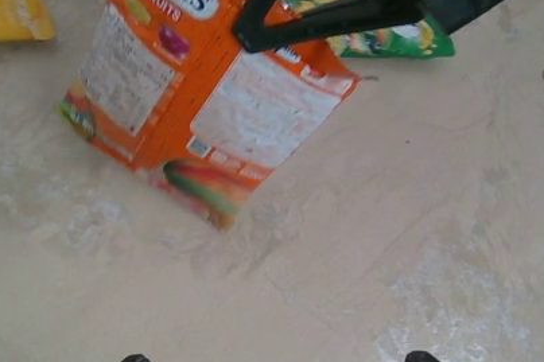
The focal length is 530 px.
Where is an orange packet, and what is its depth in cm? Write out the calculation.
Location: (202, 100)
Edges: (105, 7), (292, 151)
Apparent span = √((292 - 105)² + (151 - 7)²) = 236 px
Actual span ≈ 12.0 cm
Depth = focal length · actual span / apparent span = 530 · 12.0 / 236 = 26.9 cm
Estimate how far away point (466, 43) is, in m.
0.482
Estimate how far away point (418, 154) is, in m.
0.425
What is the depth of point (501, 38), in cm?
49.6
